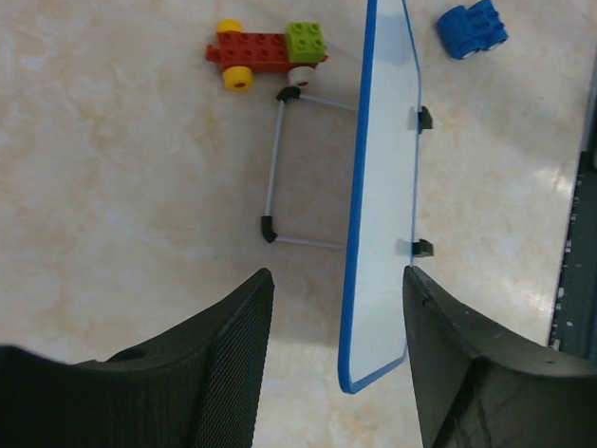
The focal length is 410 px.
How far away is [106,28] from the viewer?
1.261 feet

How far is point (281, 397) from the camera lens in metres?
0.372

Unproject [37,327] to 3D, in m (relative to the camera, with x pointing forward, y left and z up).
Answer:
(0.332, 0.199, -0.080)

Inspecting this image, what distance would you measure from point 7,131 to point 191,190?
0.481 feet

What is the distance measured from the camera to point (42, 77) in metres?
0.363

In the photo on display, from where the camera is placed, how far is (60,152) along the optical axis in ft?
1.170

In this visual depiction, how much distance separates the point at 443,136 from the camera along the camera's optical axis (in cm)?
47.3

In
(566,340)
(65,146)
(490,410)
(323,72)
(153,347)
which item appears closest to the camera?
(490,410)

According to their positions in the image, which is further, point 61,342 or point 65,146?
point 65,146

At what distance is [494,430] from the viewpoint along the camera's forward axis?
5.8 cm

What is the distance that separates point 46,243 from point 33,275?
0.026 m

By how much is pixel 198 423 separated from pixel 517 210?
512 millimetres

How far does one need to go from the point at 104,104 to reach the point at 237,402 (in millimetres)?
350

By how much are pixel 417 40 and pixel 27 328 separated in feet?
1.601

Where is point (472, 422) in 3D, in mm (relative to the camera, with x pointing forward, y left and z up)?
(66, -29, -33)

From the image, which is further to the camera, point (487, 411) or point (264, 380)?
point (264, 380)

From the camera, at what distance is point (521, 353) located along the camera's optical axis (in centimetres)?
7.3

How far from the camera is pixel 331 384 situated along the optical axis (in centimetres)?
38.6

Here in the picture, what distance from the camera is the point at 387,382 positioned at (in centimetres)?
40.3

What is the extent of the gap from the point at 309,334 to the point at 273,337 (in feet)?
0.114

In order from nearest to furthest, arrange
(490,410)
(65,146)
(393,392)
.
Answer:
(490,410) → (65,146) → (393,392)

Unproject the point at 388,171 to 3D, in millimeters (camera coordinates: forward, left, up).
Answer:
(284, -64, 37)
